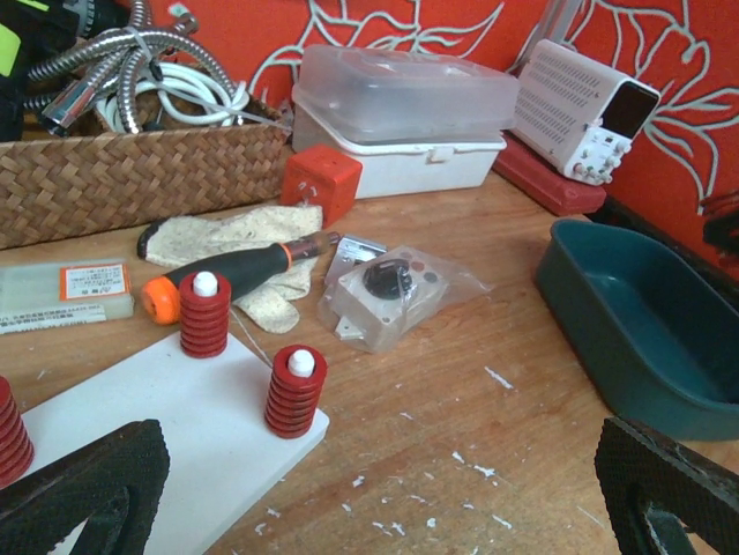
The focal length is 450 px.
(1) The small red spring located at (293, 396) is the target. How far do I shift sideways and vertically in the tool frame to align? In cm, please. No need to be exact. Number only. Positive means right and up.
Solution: -5, -9
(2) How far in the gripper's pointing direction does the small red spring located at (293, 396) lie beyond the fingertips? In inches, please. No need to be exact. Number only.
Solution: 5
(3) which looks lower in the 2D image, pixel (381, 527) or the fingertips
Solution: pixel (381, 527)
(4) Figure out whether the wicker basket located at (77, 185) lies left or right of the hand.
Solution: left
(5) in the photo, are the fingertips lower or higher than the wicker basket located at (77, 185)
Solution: lower
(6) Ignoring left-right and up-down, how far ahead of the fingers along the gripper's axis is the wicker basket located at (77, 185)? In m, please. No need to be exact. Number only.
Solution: 0.26
